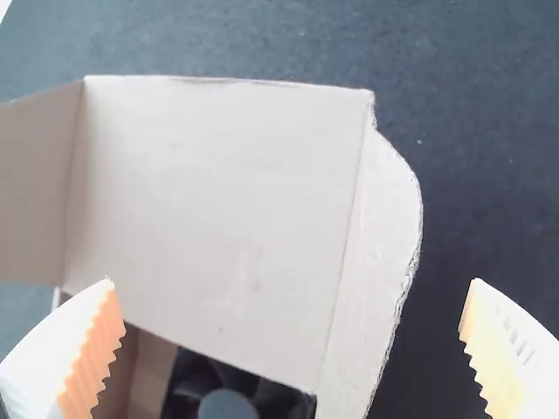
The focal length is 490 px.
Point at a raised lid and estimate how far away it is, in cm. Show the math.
Location: (217, 218)
Endpoints: (201, 353), (215, 78)
Size in the image = sqrt((215 - 201)^2 + (353 - 78)^2) = 275 px
Real size ≈ 12.3 cm
Distance = focal length * real size / size in the image = 490 * 12.3 / 275 = 21.9 cm
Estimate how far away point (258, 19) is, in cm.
35.1
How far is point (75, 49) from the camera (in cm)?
42.4
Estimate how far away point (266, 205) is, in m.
0.193
